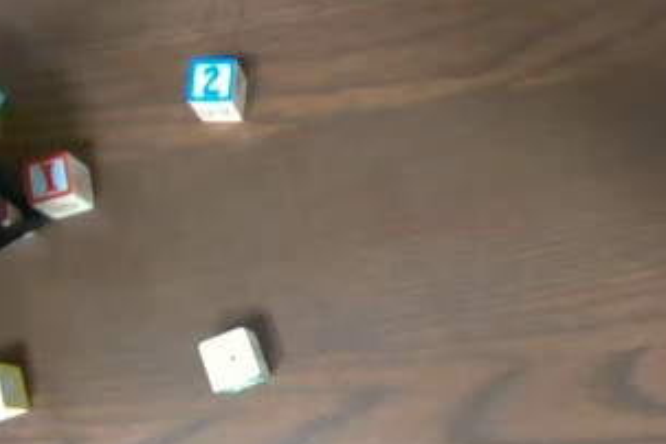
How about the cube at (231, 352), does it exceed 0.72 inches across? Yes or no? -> yes
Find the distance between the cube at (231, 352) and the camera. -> 42.3 centimetres
